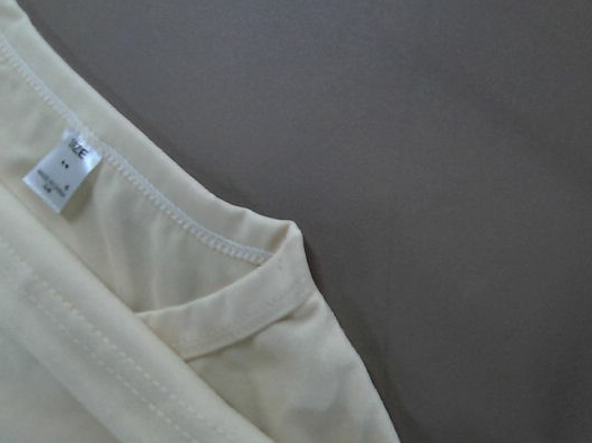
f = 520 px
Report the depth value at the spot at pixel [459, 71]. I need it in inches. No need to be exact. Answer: 6
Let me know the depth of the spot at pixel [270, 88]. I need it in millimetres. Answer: 178
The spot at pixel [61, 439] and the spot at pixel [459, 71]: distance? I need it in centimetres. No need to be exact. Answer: 19
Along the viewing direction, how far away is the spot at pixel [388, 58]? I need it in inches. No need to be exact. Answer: 7
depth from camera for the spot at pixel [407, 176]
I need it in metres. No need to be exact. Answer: 0.17
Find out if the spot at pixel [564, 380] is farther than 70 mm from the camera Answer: Yes.
